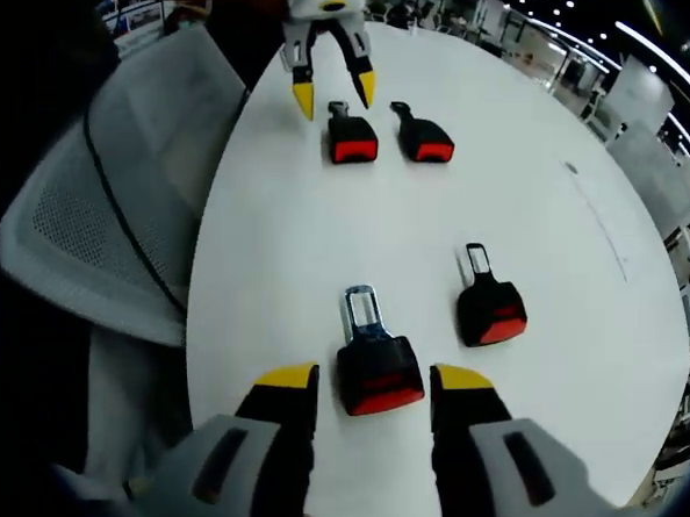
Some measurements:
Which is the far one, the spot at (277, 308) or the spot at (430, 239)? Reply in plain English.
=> Given the spot at (277, 308) and the spot at (430, 239), the farther one from the lens is the spot at (430, 239).
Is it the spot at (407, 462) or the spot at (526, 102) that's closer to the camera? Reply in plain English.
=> In this photo, of the spot at (407, 462) and the spot at (526, 102), the one closer to the camera is the spot at (407, 462).
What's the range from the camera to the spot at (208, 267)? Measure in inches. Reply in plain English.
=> Along the camera's viewing axis, the spot at (208, 267) is 7.3 inches out.
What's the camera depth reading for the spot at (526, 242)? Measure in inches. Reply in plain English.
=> The depth of the spot at (526, 242) is 8.3 inches.
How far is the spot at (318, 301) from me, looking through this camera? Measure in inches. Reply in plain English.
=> The picture puts the spot at (318, 301) at a depth of 7.0 inches.
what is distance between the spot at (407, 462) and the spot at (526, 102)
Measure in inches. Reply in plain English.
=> The estimated distance from the spot at (526, 102) to the spot at (407, 462) is 33.3 inches.
